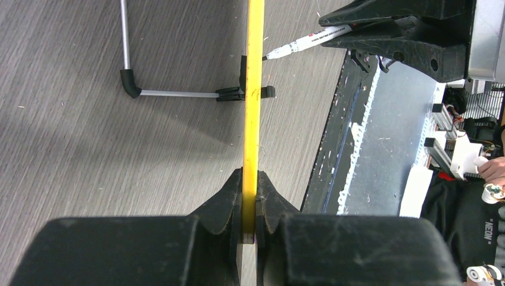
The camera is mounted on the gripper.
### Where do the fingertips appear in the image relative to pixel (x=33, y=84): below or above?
Below.

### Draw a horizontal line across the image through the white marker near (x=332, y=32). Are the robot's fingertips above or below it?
Below.

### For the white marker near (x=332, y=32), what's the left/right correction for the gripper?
Right by 7.0 centimeters.

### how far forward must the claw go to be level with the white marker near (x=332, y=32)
~13.0 centimeters.

